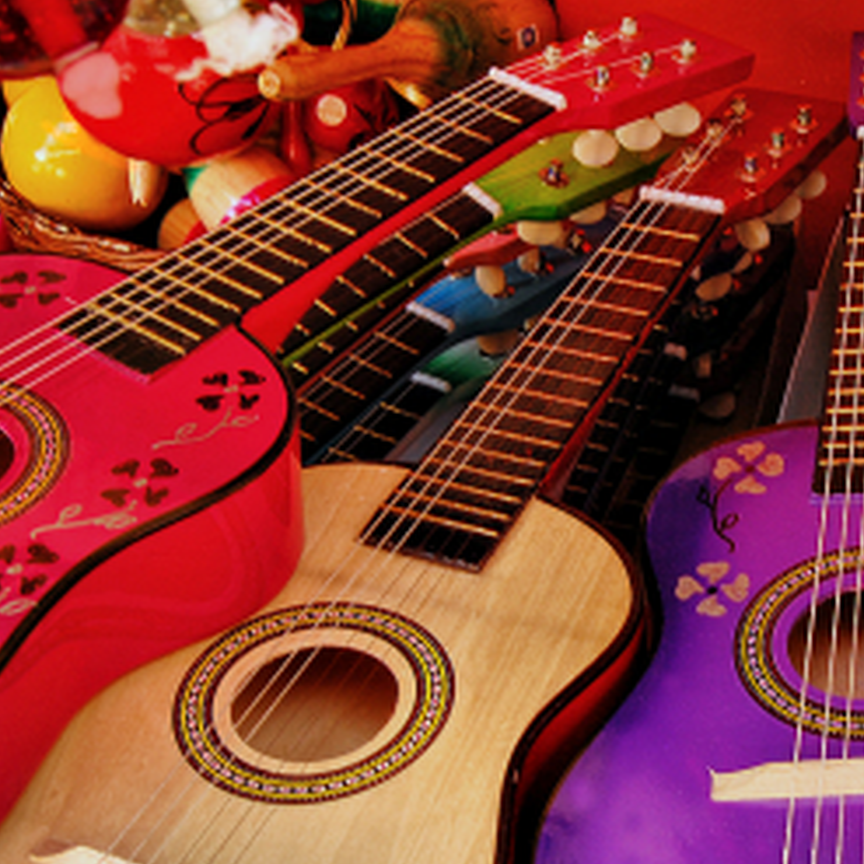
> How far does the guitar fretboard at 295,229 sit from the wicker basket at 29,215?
0.19 m
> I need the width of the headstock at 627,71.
0.05 m
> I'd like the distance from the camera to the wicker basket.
0.98 m
